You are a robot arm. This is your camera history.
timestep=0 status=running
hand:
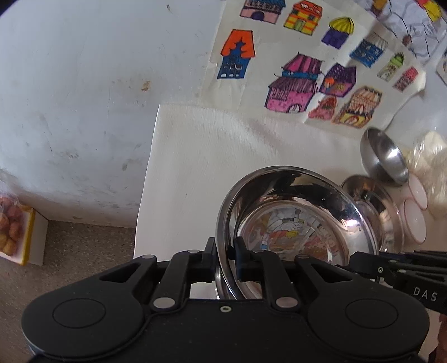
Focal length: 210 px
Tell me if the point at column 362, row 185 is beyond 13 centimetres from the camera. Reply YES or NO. YES
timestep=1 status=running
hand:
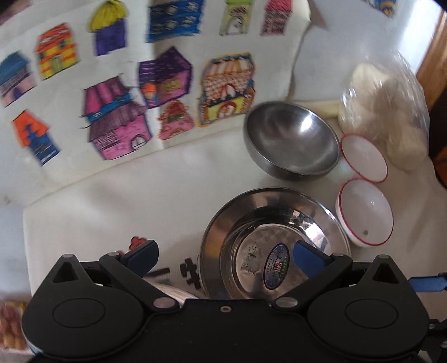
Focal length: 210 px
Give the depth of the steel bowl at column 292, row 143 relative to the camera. About 25.7 centimetres
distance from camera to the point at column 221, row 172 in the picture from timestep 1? About 25.9 centimetres
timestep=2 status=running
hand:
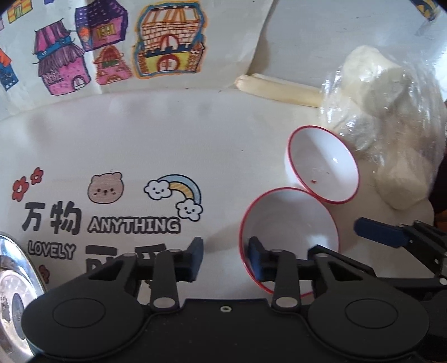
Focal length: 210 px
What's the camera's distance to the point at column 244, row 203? About 19.7 centimetres
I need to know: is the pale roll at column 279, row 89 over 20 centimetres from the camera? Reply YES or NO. YES
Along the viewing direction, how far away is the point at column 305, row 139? About 20.9 centimetres
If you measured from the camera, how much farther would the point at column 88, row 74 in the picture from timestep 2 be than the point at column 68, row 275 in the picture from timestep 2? About 4.9 centimetres
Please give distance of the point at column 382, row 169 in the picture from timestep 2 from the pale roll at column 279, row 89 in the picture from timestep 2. About 16.9 centimetres
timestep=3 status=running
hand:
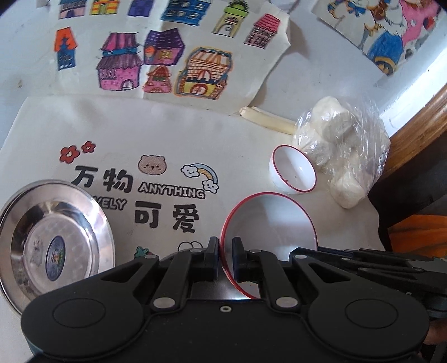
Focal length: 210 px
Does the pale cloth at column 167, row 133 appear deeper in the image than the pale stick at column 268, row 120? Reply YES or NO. NO
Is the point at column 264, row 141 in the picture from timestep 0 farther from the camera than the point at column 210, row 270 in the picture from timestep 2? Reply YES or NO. YES
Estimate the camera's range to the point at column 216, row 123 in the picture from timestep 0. About 28.6 centimetres
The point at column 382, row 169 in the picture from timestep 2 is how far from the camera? About 21.1 centimetres
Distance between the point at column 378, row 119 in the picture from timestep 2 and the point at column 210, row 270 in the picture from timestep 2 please About 23.6 centimetres
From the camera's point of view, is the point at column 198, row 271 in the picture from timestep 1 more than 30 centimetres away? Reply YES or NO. NO
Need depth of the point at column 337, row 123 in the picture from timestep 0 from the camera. About 33.3 centimetres
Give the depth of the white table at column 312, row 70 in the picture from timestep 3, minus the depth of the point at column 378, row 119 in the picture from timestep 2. 12.8 centimetres
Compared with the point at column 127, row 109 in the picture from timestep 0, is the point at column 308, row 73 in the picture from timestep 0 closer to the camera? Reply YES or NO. YES
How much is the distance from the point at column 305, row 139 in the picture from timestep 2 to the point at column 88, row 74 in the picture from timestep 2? About 27.6 centimetres
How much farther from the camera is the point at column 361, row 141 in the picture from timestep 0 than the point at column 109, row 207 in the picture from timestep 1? 8.3 centimetres
